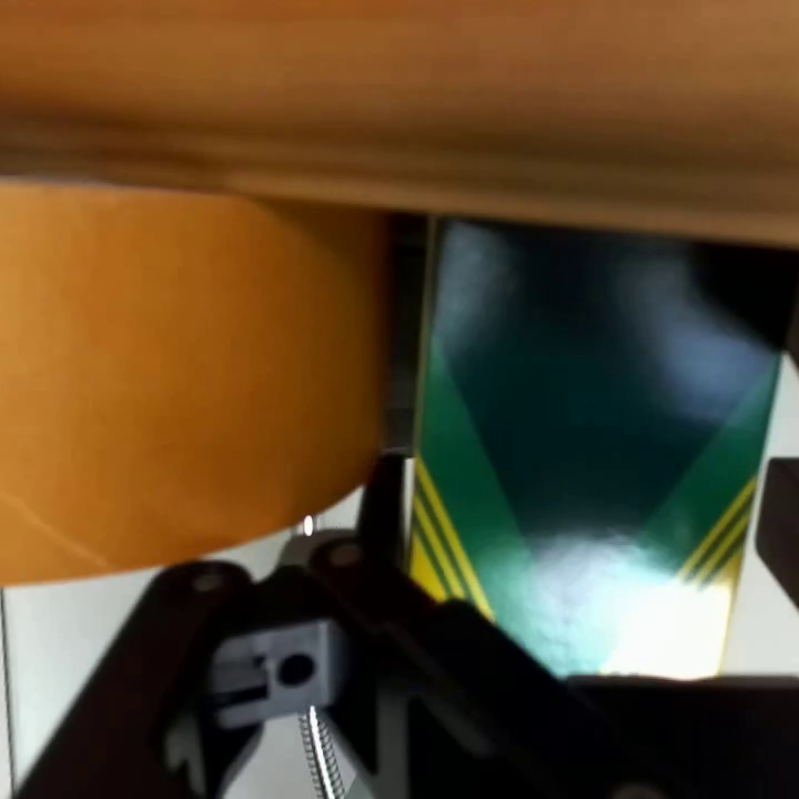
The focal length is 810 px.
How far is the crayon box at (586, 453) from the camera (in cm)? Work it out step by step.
Physical span ~ 5.5 cm
Edge pixels: (417, 438), (759, 470)
Apparent span = sqrt((759 - 417)**2 + (470 - 438)**2) = 343 px
Depth = focal length * physical span / apparent span = 810 * 5.5 / 343 = 13.0 cm
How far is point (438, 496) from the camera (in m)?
0.136
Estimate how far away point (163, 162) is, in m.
0.099
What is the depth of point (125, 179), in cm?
10.4
